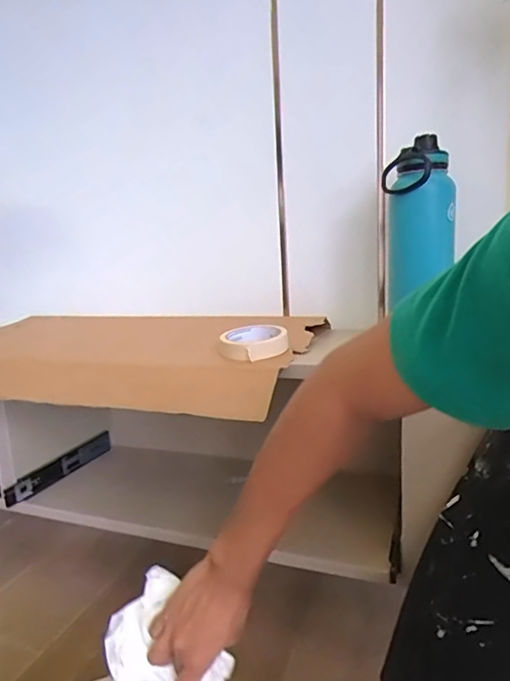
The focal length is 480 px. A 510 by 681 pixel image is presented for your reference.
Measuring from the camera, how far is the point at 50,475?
3.112ft

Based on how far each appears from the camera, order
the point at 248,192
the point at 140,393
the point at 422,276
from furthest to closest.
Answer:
the point at 248,192 → the point at 422,276 → the point at 140,393

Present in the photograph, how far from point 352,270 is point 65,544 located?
2.910 feet

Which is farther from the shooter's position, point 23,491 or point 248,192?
point 248,192

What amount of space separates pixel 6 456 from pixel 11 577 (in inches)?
12.59

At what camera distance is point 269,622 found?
849mm

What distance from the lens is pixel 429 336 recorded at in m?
0.32

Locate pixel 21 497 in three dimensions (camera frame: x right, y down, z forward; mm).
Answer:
(-427, 288, 885)

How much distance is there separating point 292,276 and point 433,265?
30.2 centimetres

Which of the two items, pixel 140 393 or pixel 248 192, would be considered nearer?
pixel 140 393

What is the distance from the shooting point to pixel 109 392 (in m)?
0.62

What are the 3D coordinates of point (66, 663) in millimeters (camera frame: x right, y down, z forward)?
(-308, 528, 792)

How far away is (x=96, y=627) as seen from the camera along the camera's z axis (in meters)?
0.85

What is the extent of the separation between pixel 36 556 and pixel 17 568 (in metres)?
0.05

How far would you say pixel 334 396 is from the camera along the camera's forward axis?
418mm

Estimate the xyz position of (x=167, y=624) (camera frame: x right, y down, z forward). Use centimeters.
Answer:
(-9.5, 30.6, 52.3)

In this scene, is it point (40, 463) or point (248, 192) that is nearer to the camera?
point (40, 463)

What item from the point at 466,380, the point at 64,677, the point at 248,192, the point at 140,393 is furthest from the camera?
the point at 248,192

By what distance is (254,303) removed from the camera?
151.7 cm

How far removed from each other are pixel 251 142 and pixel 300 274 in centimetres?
30.7

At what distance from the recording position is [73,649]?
809 mm

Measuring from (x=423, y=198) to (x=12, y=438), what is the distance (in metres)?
0.79

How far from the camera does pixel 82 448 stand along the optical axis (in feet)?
3.38
